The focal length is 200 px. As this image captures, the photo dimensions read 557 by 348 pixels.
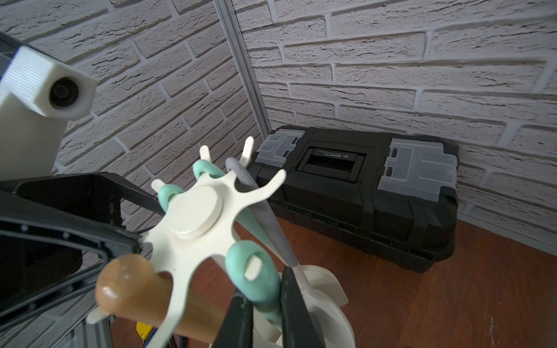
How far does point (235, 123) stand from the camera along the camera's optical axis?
2.306ft

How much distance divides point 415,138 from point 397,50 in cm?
15.5

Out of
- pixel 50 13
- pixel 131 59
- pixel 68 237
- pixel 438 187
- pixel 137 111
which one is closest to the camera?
pixel 68 237

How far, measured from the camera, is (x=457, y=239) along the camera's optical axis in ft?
1.340

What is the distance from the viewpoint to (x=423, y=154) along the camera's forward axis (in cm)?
34.8

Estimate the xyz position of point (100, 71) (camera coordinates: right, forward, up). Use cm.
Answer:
(-36.2, 42.1, 20.0)

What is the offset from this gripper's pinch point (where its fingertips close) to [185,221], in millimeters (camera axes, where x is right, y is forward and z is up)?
(-47, 14, 24)

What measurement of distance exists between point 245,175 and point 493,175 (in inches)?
18.35

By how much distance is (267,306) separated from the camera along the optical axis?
0.250 feet

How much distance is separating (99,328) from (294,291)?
71.3 cm

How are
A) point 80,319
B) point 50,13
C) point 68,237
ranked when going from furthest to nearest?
point 80,319
point 50,13
point 68,237

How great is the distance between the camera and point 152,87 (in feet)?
1.626

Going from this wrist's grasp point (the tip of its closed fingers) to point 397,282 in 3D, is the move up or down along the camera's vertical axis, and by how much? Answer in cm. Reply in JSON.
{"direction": "down", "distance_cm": 15.5}

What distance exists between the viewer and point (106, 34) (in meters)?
0.410

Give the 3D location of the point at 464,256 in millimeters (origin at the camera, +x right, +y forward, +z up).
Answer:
(386, 384, -157)

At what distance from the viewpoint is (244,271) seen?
0.245 feet

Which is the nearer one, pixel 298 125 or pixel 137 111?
pixel 137 111

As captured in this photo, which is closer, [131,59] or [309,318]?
[309,318]

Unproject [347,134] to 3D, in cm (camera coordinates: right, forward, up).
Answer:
(18.4, 45.9, 8.1)

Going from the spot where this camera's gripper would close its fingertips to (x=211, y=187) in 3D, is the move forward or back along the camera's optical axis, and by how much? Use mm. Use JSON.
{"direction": "forward", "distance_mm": 23}

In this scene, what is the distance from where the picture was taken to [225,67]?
0.617m

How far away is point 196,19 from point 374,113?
0.508 meters

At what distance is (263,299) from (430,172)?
1.205ft

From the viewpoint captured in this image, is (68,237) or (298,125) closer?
(68,237)

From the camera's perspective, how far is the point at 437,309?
344 mm

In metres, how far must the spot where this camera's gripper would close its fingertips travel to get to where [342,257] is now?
0.409

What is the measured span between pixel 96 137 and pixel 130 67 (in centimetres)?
17.1
